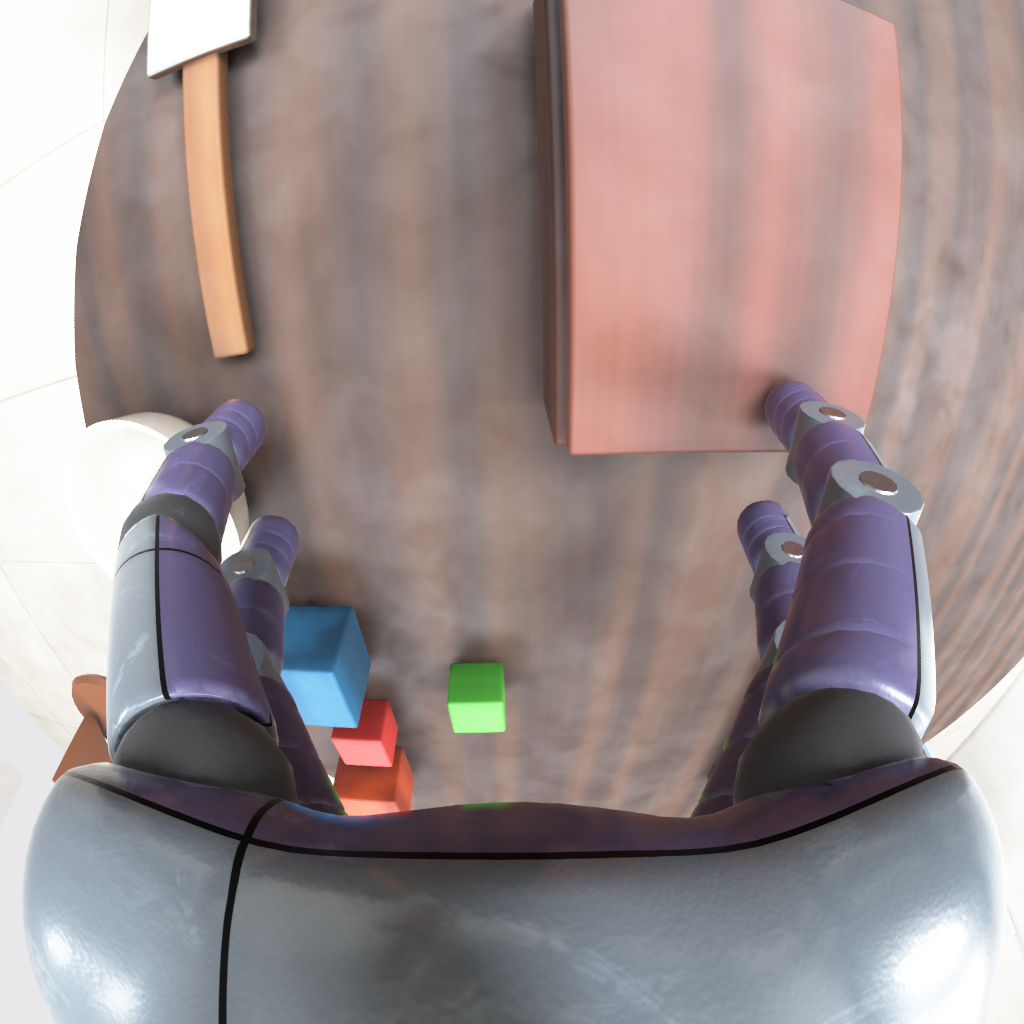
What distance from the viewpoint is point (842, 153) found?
0.098 metres

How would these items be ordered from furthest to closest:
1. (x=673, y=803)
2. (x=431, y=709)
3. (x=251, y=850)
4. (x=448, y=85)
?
(x=673, y=803) → (x=431, y=709) → (x=448, y=85) → (x=251, y=850)

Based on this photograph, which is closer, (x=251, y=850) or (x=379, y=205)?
(x=251, y=850)

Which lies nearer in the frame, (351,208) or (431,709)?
(351,208)

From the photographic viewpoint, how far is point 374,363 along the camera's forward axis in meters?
0.193

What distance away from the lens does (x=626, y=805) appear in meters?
0.418

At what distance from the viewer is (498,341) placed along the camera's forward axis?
0.625 ft

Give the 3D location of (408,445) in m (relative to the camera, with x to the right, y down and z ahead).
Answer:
(-0.046, -0.029, 0.214)

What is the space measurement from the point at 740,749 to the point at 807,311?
12.7cm

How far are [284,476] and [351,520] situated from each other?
0.039m

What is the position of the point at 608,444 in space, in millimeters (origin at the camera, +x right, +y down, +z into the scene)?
(30, -21, 152)

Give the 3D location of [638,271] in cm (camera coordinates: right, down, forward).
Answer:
(3.5, -6.6, 12.3)

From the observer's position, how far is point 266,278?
170mm

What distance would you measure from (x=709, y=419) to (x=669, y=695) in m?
0.237

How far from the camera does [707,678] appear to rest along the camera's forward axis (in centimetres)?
31.0

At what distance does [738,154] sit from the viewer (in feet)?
0.338

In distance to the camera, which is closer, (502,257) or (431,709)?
(502,257)

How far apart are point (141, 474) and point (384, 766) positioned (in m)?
0.237

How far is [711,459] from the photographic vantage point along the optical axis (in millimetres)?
221

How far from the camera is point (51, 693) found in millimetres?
1677

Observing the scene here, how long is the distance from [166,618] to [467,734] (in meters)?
0.318

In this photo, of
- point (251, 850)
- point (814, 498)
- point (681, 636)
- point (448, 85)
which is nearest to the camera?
point (251, 850)

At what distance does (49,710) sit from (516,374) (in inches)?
129.73
